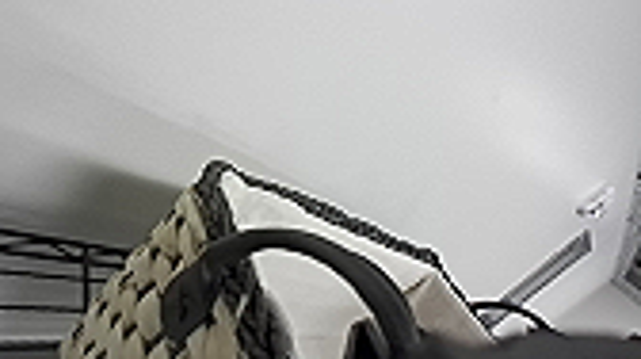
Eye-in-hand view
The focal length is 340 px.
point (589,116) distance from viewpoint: 0.736 meters
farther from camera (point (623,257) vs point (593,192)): point (623,257)
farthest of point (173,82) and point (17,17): point (173,82)
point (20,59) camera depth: 0.252 meters
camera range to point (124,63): 0.288 meters
